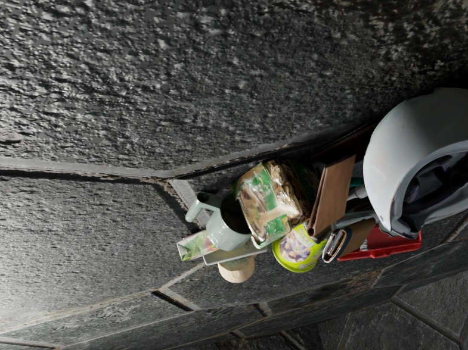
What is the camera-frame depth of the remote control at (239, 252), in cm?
114.5
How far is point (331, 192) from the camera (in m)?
0.823
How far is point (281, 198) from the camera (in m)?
0.827
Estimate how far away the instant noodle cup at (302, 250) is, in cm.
114.9
